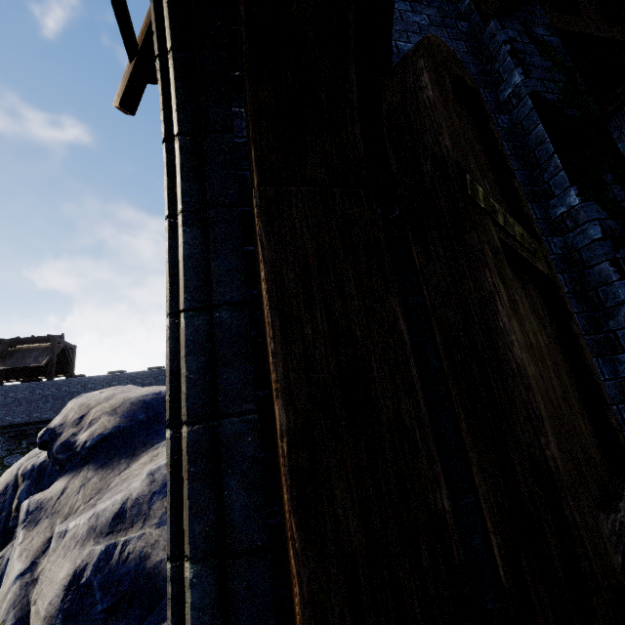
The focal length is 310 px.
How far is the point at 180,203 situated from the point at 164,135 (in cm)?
32

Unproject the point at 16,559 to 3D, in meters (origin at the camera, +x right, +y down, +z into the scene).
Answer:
(-2.44, 2.03, 2.57)

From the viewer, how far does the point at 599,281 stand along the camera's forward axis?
2639 mm

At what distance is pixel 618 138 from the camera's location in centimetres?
695

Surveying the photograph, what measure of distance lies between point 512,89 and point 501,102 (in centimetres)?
15

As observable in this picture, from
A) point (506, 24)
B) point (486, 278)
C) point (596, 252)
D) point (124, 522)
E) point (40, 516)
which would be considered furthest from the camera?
point (506, 24)

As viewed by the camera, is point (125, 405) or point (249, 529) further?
point (125, 405)

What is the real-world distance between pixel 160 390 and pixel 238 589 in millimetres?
4174

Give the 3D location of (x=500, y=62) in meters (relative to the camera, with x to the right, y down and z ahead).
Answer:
(2.05, -2.73, 3.40)

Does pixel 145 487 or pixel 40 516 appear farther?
pixel 40 516

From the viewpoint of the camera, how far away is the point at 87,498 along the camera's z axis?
9.56ft

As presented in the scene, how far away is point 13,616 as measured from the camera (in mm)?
2240

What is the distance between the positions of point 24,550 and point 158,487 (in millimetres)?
1211

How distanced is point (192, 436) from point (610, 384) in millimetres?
3145

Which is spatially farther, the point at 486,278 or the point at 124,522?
the point at 124,522

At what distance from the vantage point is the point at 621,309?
2.50 m

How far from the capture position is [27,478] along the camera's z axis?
14.5 ft

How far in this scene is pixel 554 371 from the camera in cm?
133

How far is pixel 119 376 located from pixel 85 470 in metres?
22.2

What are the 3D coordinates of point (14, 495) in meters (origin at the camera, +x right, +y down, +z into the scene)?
(-4.18, 2.56, 4.38)

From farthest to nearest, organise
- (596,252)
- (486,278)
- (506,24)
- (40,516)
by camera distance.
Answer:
(506,24)
(40,516)
(596,252)
(486,278)

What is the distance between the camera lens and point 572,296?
271cm

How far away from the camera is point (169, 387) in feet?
3.30
